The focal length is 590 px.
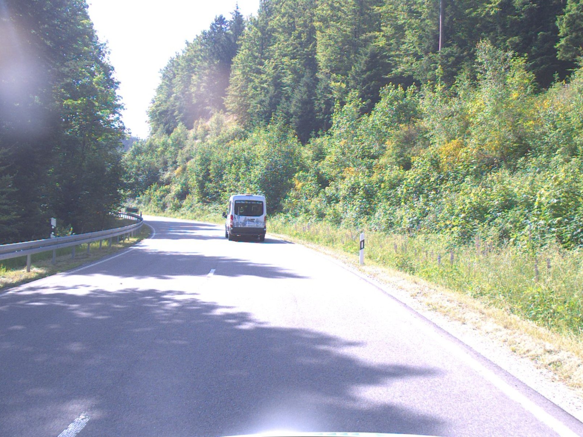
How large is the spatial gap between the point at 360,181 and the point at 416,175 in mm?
8541

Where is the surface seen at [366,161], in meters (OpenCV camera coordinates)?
(5.53, -3.98, 43.21)

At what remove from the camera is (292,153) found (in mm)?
61538

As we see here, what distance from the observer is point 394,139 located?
37989 mm

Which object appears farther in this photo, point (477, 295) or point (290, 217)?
point (290, 217)

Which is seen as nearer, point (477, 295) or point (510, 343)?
point (510, 343)

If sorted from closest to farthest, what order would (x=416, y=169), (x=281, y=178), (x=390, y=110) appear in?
(x=416, y=169) → (x=390, y=110) → (x=281, y=178)

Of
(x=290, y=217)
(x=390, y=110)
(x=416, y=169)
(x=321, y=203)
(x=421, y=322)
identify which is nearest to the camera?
(x=421, y=322)

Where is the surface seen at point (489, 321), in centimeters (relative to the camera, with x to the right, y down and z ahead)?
(285, 141, 840)

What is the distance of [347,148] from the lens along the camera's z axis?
47211 mm

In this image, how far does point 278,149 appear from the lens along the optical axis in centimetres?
6299

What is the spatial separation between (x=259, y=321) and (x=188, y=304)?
1.90m

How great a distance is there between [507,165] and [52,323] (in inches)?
929

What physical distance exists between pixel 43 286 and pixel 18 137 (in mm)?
12951

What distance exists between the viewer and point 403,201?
28.0 m

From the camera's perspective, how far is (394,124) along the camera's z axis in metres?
43.1

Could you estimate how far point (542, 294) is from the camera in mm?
9715

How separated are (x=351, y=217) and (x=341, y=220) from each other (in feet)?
8.95

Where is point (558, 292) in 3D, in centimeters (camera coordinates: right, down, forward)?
(432, 114, 940)

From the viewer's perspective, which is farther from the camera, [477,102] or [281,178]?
[281,178]

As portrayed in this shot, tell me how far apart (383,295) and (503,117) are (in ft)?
56.7

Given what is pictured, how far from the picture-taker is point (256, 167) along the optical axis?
6089 cm

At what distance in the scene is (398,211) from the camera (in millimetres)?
30366
